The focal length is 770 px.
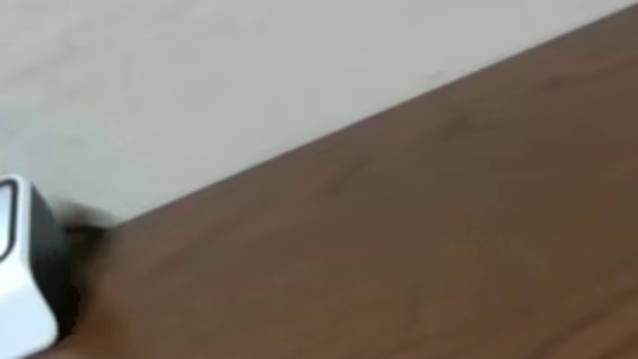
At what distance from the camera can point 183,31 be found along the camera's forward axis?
1.864ft

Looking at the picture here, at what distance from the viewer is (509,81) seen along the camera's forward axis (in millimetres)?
563

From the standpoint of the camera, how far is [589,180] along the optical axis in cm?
42.0

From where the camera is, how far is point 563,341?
32.7cm

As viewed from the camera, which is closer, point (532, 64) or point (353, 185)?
point (353, 185)

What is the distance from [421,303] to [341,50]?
25.5 centimetres

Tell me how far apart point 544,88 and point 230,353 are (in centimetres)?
27.9

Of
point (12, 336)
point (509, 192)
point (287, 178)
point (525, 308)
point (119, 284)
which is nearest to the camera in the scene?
point (525, 308)

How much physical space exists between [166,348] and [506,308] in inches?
7.98

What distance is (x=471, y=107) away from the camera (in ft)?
1.804

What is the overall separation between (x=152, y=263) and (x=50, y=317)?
85 millimetres

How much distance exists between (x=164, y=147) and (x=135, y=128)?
2.6 centimetres

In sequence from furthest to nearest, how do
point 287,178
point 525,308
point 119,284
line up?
point 287,178
point 119,284
point 525,308

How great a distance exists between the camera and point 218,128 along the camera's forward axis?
1.978 feet

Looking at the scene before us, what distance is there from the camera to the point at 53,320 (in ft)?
1.609

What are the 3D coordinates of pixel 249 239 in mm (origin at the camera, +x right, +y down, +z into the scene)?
(-47, 41, 516)

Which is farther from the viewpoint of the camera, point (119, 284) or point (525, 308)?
point (119, 284)

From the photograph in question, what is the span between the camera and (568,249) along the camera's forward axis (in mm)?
378

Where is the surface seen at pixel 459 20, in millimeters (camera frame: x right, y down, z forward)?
(103, -116, 582)

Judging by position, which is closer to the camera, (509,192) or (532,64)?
(509,192)

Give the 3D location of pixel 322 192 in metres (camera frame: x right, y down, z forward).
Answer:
(0.002, 0.010, 0.530)

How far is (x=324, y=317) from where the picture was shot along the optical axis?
410 mm

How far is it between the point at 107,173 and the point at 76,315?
13.3 centimetres
